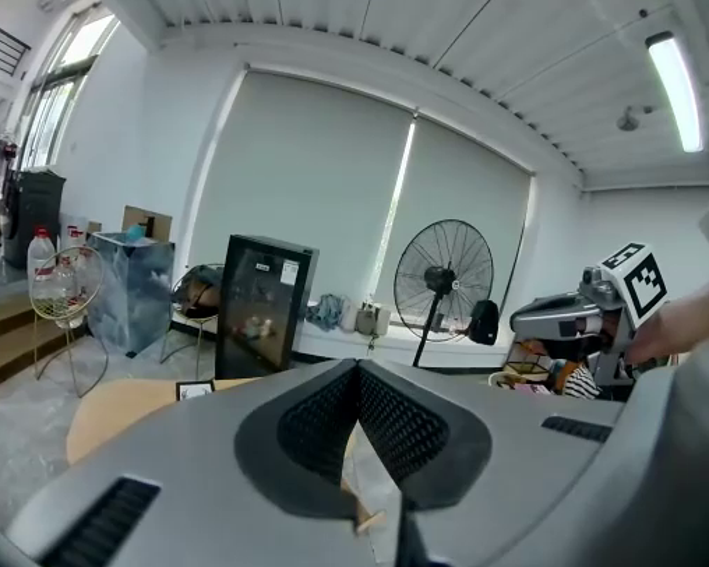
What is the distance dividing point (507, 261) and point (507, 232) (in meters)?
0.358

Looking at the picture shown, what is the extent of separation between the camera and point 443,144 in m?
1.755

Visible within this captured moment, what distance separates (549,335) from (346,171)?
1884 mm

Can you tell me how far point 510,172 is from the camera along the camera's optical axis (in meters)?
1.937

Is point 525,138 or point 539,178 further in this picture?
point 539,178

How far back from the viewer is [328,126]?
1.581 m

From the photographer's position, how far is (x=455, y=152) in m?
1.793

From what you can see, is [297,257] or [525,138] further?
[525,138]

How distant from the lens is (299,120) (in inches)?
60.25

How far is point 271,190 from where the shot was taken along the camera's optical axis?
165.3 cm

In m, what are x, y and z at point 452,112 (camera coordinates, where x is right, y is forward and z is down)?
(0.971, 1.542, -1.660)

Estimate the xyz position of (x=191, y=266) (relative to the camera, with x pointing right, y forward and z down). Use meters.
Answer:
(-1.486, 1.661, -0.121)

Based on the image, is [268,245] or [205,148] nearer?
[268,245]

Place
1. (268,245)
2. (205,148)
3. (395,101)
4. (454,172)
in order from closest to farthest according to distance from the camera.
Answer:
(268,245) → (205,148) → (395,101) → (454,172)

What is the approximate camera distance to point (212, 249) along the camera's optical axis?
5.493 ft

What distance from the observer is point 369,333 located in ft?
6.086

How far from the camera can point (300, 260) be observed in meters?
0.898

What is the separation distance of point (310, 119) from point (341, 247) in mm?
1228

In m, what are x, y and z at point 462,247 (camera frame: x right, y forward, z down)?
(0.705, 1.262, -0.221)

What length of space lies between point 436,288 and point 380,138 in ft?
4.771

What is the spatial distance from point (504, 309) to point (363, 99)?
112.97 inches

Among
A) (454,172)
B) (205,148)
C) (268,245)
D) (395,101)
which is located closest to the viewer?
(268,245)

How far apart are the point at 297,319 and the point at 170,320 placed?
1.533 meters
